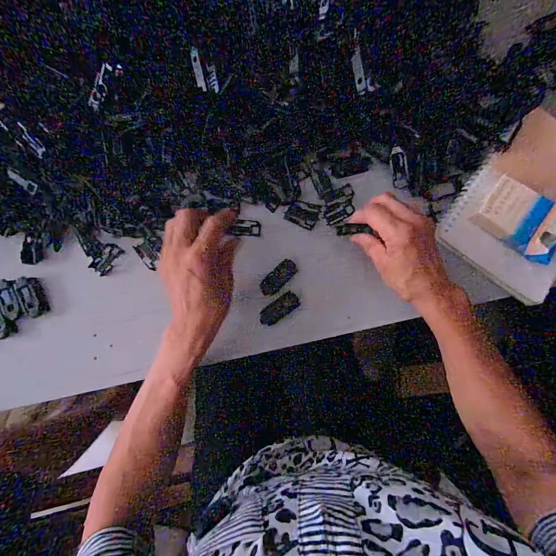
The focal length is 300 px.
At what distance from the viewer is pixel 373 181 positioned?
1.228 ft

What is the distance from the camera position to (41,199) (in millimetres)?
359

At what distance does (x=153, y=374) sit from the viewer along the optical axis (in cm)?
30.8

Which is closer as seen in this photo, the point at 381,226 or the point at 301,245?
the point at 381,226

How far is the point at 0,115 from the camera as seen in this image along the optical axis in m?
0.34

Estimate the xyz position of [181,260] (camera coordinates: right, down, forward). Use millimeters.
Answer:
(-89, -16, 280)

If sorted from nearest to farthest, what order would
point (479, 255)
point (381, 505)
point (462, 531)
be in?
1. point (462, 531)
2. point (381, 505)
3. point (479, 255)

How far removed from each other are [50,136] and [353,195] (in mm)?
355

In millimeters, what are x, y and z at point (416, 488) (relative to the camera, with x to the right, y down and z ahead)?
(110, 167, 241)

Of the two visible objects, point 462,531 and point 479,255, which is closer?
point 462,531

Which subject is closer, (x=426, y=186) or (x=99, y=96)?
(x=99, y=96)

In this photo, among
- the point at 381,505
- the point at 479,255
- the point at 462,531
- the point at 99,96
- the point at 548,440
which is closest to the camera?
the point at 462,531

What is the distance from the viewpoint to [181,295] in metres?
0.29

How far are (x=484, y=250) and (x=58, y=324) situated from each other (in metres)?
0.54

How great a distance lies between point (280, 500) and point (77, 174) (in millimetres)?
398

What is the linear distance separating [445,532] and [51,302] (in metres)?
0.45

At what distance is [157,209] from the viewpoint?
0.37 m

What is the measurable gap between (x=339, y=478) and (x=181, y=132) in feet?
1.27

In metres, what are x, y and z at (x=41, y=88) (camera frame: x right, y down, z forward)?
(-0.254, -0.203, 0.327)

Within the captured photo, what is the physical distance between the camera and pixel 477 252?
14.21 inches

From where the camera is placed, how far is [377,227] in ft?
1.00

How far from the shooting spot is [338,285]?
1.225 feet

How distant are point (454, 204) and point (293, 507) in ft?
1.18
